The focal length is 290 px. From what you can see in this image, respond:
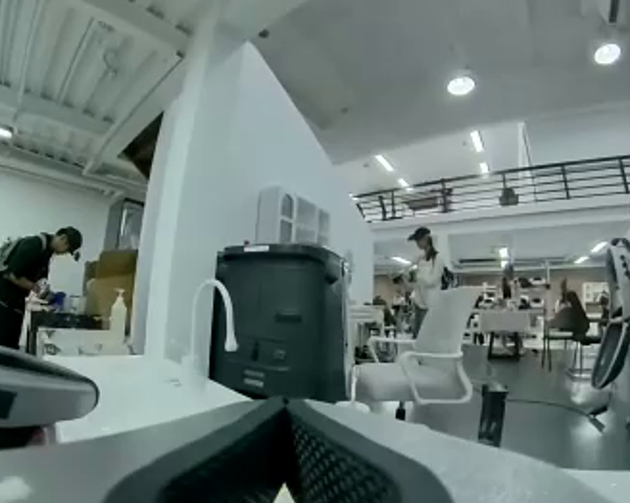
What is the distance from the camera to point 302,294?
47.07 inches

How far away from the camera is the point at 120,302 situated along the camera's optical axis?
1.27 metres

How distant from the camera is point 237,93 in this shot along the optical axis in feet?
4.86

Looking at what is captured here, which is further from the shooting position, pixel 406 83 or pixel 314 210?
pixel 406 83

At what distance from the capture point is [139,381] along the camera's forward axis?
0.75 metres

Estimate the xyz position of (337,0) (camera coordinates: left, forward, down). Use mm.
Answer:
(-433, 3896, -4028)

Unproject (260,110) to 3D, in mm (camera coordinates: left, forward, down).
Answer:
(550, 2839, -1479)

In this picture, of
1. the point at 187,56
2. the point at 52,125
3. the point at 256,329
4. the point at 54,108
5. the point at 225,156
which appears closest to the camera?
the point at 256,329

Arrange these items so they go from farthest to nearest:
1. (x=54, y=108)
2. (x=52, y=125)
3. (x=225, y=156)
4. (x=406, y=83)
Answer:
(x=406, y=83), (x=52, y=125), (x=54, y=108), (x=225, y=156)

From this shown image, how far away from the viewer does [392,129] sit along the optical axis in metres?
6.67

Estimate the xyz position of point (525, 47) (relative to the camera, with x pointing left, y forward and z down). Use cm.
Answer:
(-377.4, 402.0, -361.2)

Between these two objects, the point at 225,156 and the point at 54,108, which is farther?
the point at 54,108

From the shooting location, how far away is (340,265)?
136.2cm

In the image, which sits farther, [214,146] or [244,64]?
[244,64]

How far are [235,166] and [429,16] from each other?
4303mm

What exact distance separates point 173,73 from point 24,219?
313.1 centimetres

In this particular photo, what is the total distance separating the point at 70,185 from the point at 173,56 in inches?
119.79

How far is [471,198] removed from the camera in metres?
5.81

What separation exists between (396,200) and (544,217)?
315.3 centimetres

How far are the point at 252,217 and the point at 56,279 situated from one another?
114.29 inches

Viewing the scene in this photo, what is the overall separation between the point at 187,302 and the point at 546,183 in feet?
20.59

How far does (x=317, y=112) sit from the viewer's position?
6431 millimetres

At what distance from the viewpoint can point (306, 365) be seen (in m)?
1.14
